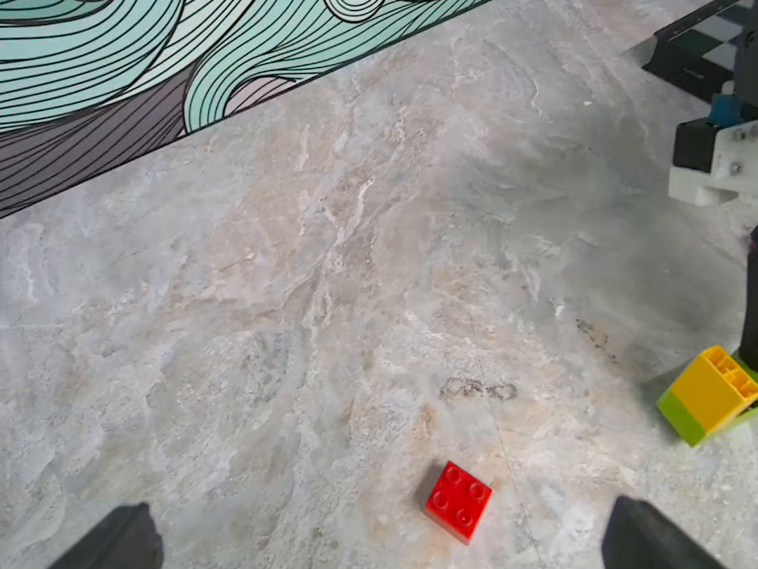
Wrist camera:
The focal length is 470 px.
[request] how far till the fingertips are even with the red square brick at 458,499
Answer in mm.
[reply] 135
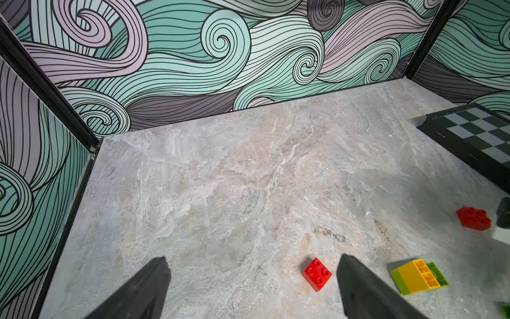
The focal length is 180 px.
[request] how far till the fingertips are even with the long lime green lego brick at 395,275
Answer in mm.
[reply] 119
